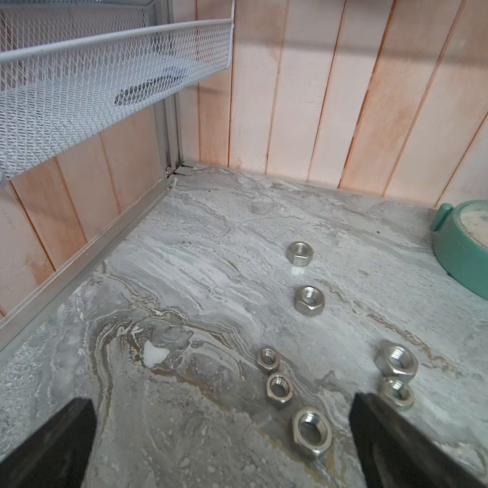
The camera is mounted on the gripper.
<question>Am I, at my fingertips, closer than 30 cm to the shiny nut at column 397, row 363? Yes or no?</question>
<answer>yes</answer>
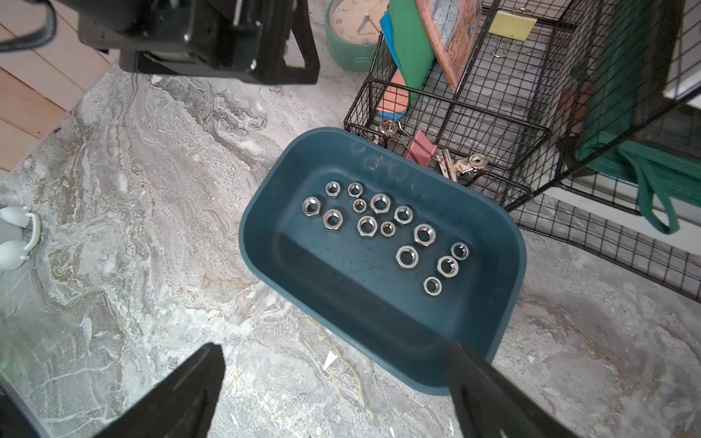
<question>Am I, at my fingertips, closer than 10 cm to the dark teal storage box at column 337, row 272? Yes or no?</question>
<answer>no</answer>
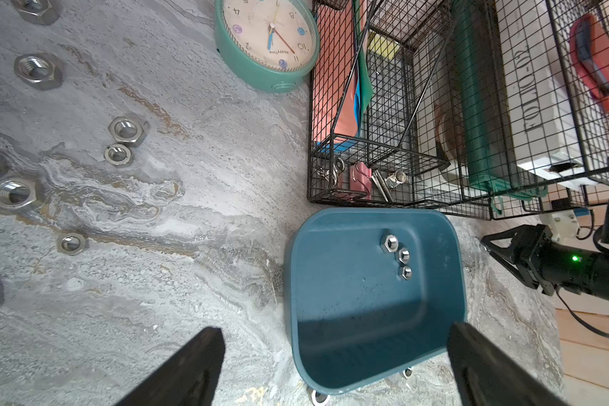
<question>Am I, at my fingertips, closer than 50 cm to the small silver nut at column 117, row 154? Yes or no?</question>
<answer>yes</answer>
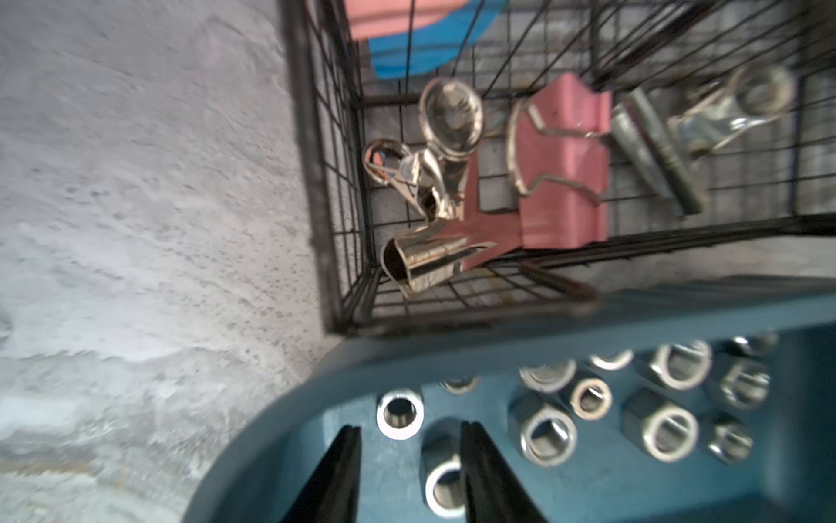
<question>Am I, at my fingertips, closer than 18 cm to the silver nut at column 660, row 427? Yes or no?</question>
<answer>yes</answer>
